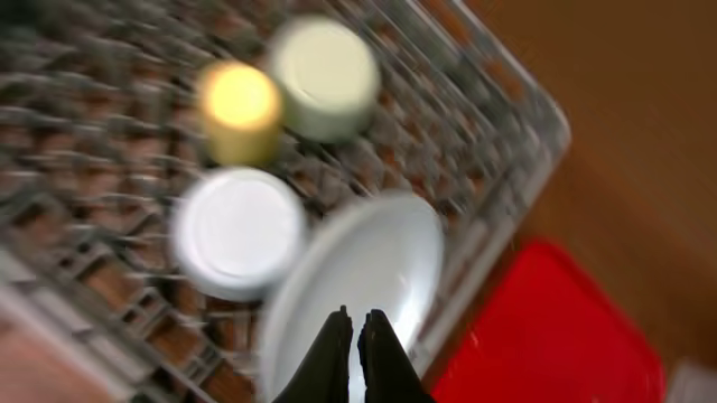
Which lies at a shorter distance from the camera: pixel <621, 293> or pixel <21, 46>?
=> pixel <21, 46>
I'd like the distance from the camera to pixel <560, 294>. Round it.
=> 49 cm
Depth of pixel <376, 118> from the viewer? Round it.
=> 44 cm
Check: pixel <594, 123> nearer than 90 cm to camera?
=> yes
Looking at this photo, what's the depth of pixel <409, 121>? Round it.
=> 46 cm
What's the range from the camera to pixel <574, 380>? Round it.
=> 47 cm
